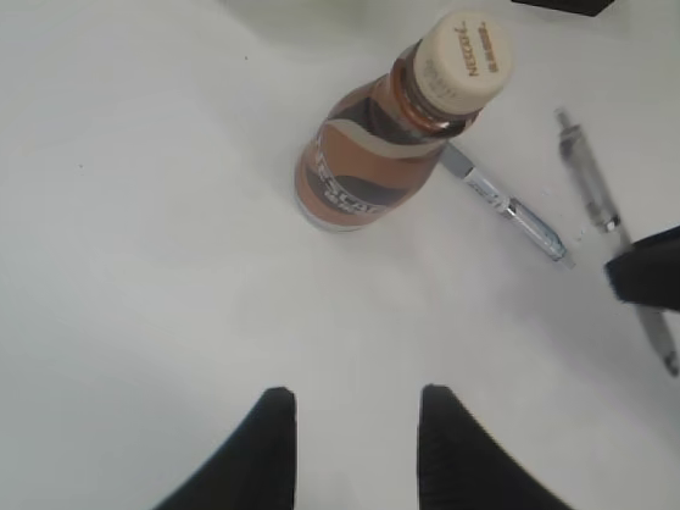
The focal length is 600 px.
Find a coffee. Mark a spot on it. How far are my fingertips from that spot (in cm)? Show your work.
Where the fingertips would meet: at (358, 430), depth ~ 12.0 cm
Coffee: at (385, 147), depth ~ 25.0 cm
Forward = object depth - fingertip depth = 25.0 - 12.0 = 13.0 cm
Right of the fingertips ~ 1.4 cm
Down from the fingertips ~ -8.4 cm
Total distance = sqrt(forward**2 + right**2 + down**2) = sqrt(13.0**2 + 1.4**2 + (-8.4)**2) = 15.5 cm
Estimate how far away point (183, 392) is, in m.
0.314
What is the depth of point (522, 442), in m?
0.373
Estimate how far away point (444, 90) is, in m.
0.206
